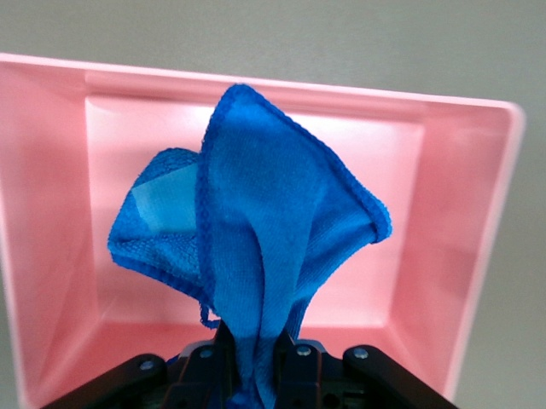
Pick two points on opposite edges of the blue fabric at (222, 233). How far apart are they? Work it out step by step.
Real span ≈ 9.5 cm
Endpoints: (143, 172), (310, 301)
Span in the image = √((310 − 143)² + (301 − 172)²) = 211 px
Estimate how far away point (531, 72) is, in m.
0.30
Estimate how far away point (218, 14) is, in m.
0.27
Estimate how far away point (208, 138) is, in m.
0.14
